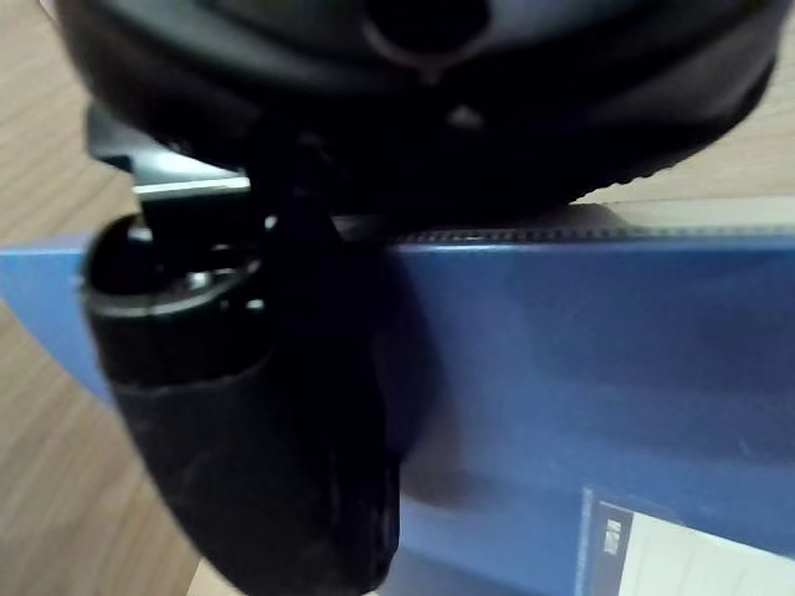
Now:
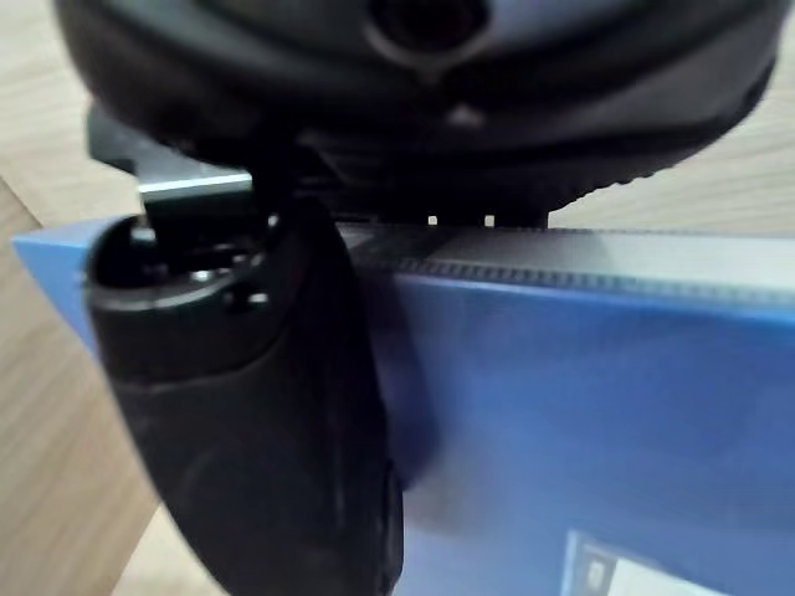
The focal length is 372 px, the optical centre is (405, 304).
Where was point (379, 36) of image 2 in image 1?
on the gripper
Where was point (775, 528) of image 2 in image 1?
out of view
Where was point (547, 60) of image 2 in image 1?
on the gripper
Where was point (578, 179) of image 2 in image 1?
on the gripper
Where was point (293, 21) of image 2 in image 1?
on the gripper
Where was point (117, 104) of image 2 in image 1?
on the gripper
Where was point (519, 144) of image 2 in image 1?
on the gripper
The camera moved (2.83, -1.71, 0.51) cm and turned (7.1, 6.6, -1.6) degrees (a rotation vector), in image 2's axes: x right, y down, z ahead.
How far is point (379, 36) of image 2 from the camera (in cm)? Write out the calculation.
In image 1: it moves with the camera, so can't triangulate
Estimated depth ≈ 3.6 cm
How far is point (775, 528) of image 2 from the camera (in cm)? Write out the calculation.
In image 1: out of view, so can't triangulate
Estimated depth ≈ 6.4 cm
